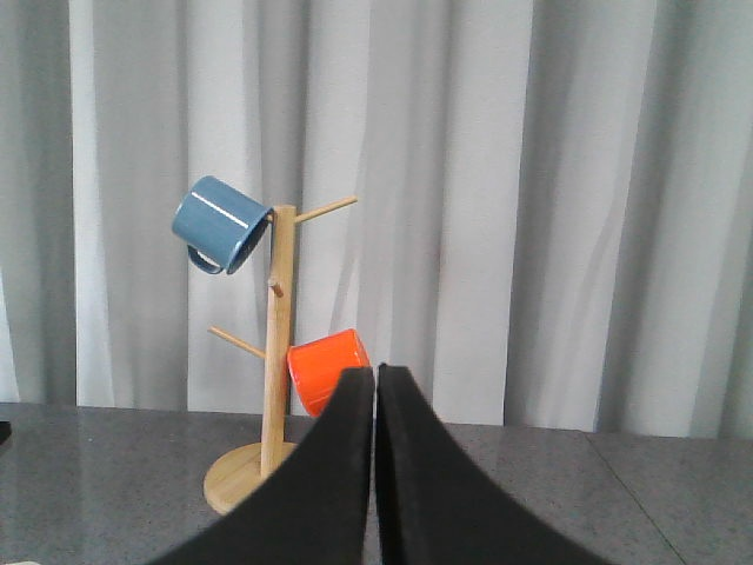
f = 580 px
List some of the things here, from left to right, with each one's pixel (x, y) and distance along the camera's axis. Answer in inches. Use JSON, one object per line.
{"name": "blue mug", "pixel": [220, 225], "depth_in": 20.5}
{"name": "wooden mug tree", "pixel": [240, 471], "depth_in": 23.7}
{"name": "orange mug", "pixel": [315, 367], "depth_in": 21.6}
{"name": "gray curtain", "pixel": [551, 224], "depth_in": 27.7}

